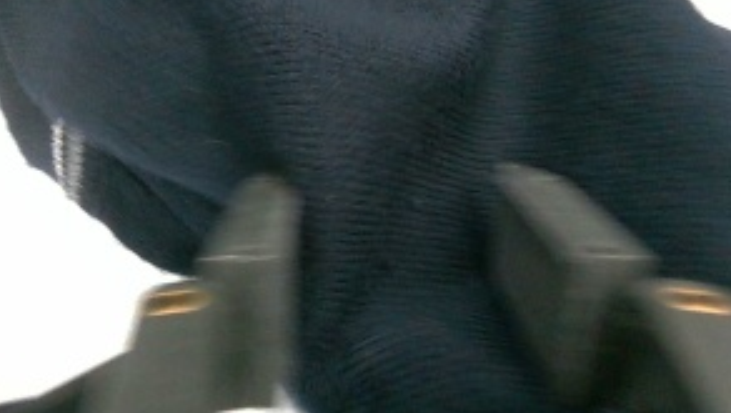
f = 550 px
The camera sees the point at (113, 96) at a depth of 10 cm.
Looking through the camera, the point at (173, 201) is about 11 cm away.
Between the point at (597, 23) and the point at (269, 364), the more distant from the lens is the point at (597, 23).
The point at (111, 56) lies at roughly 10 cm from the camera.
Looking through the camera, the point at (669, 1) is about 10 cm away.
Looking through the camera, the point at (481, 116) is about 11 cm away.
